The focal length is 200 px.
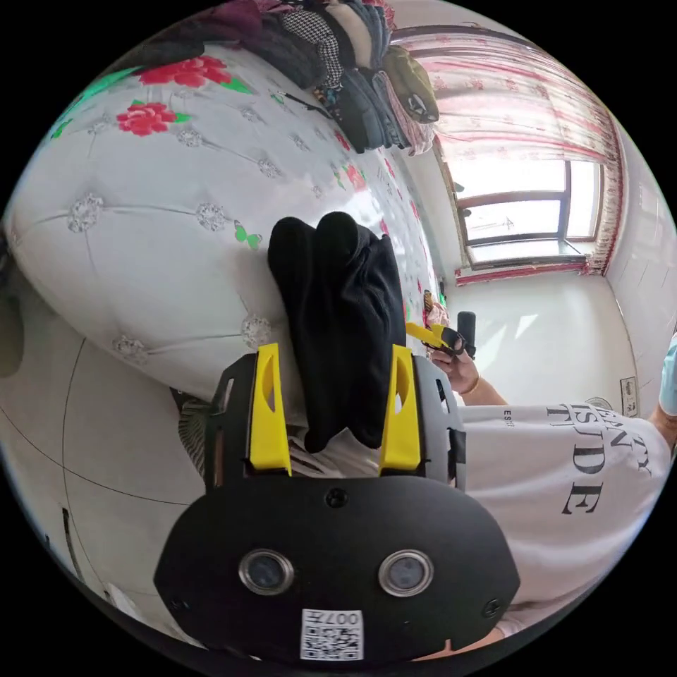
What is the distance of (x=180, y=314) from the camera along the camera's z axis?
4.60 inches

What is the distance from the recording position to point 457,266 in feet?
6.849

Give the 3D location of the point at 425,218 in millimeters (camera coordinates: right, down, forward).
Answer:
(825, -1236, 1621)

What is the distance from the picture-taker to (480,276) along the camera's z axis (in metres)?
1.936

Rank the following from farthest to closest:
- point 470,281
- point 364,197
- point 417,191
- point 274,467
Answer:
point 470,281
point 417,191
point 364,197
point 274,467

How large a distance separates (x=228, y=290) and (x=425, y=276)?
1.298m

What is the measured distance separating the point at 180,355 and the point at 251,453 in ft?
0.368

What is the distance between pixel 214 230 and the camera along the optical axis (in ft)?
0.445

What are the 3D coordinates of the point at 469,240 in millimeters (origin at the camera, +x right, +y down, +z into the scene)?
(1574, -1282, 1951)

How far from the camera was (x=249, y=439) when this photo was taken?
6.5 cm

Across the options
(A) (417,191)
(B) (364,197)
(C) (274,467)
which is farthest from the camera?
(A) (417,191)

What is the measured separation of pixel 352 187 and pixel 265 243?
1.204 ft

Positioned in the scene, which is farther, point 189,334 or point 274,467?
point 189,334

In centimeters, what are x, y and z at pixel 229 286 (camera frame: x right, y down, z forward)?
(-9.6, -4.9, 15.1)

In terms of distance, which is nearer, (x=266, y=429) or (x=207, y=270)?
(x=266, y=429)

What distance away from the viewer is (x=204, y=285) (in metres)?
0.132

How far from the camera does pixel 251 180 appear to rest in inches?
6.66

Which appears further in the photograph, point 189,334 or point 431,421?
point 189,334

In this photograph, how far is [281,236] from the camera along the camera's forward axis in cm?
17.5

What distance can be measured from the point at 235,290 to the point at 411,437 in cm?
16.9

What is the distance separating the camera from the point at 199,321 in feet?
0.427

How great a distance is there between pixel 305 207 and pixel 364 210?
0.268 meters

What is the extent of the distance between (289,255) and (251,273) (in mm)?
41
